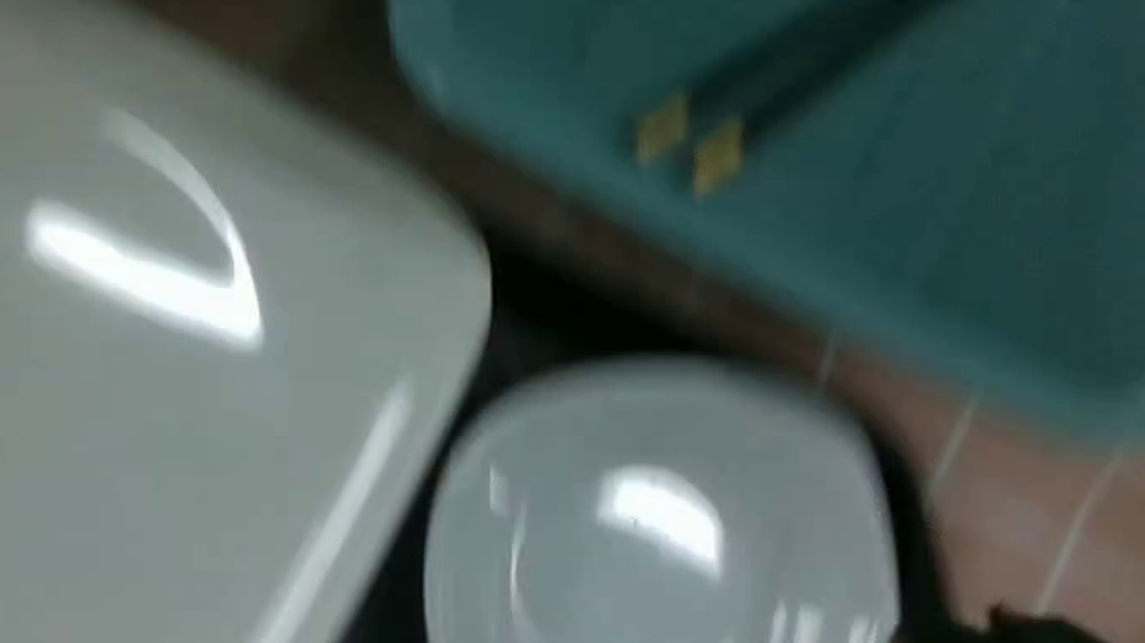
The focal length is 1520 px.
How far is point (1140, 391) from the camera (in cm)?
32.7
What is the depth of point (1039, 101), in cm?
41.9
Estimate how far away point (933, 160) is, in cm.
41.8
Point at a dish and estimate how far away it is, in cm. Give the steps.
Pixel: (657, 593)
Edges: (425, 617), (896, 577)
Apparent size = sqrt((896 - 425)^2 + (617 - 577)^2) = 473 px
Physical size ≈ 12.2 cm
Depth = focal length * physical size / apparent size = 1520 * 12.2 / 473 = 39.2 cm
